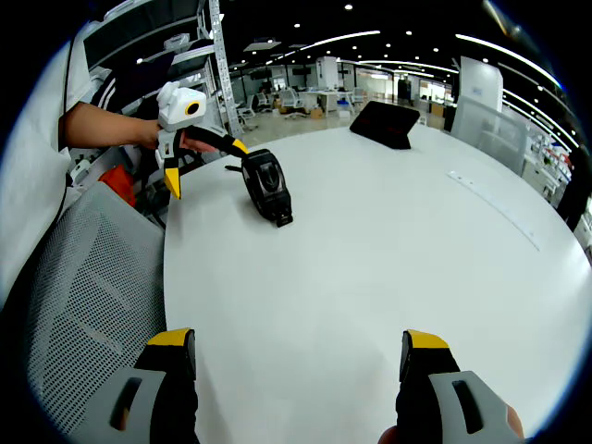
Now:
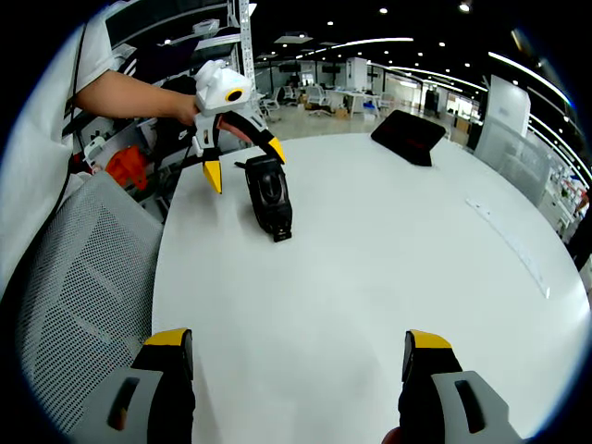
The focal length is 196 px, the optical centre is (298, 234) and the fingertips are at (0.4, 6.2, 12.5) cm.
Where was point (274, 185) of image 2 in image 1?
[272, 173]
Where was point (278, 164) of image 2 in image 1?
[273, 156]
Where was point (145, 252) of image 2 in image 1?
[149, 257]
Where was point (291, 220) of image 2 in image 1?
[291, 206]
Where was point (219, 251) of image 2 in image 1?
[225, 242]
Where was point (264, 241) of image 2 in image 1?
[266, 228]
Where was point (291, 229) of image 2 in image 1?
[292, 213]
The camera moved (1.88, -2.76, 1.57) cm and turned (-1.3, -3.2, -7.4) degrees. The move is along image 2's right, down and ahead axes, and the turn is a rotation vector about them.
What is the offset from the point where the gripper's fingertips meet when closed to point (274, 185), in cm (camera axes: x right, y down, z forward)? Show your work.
Same point in image 1: (272, 173)
Lens distortion: small
Corrected for the turn = (272, 173) rotated by (1.3, 3.2, 7.4) degrees = (291, 166)
Shift in y = 166 − 185 = -19 px
Pixels from centre = 166 − 234 = -68 px
Depth = (focal length × move down − pixels from centre × move ahead) / shift = (196 × (-2.76) − (-68) × 1.57) / (-19) = (-540.96 − (-106.76)) / (-19) = -434.2 / (-19) = 22.9 cm
Right of the camera ≈ -2.9 cm
Down from the camera ≈ -5.9 cm
From the fingertips = (right, down, depth) − fingertips = (-2.9, -5.9, 22.9) − (0.4, 6.2, 12.5) = (-3.3, -12.1, 10.4) cm
Would closing now pinch that exact spot? no
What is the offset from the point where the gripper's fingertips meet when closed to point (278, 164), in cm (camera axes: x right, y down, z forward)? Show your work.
Same point in image 1: (273, 156)
Lens distortion: small
Corrected for the turn = (273, 156) rotated by (1.3, 3.2, 7.4) degrees = (294, 149)
Shift in x = 294 − 278 = 16 px
Pixels from centre = 294 − 298 = -4 px
Depth = (focal length × move right − pixels from centre × move ahead) / shift = (196 × 1.88 − (-4) × 1.57) / 16 = (368.48 − (-6.28)) / 16 = 374.76 / 16 = 23.4 cm
Right of the camera ≈ -2.5 cm
Down from the camera ≈ -8.9 cm
From the fingertips = (right, down, depth) − fingertips = (-2.5, -8.9, 23.4) − (0.4, 6.2, 12.5) = (-2.9, -15.1, 10.9) cm
Would closing now pinch that exact spot? no
